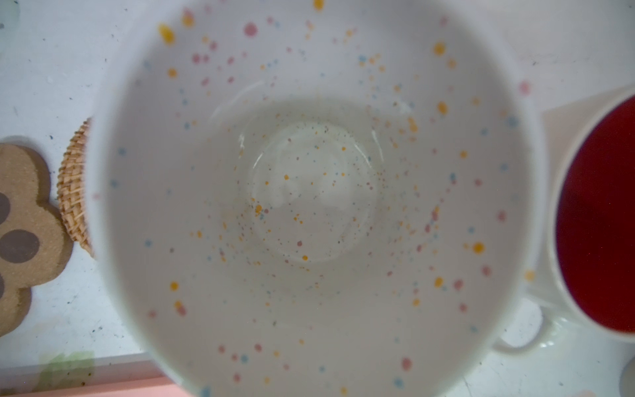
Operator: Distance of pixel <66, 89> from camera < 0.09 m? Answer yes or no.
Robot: No
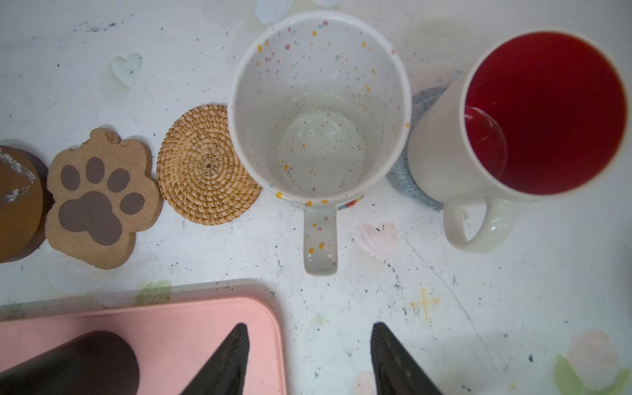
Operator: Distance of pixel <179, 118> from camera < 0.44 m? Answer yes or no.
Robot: Yes
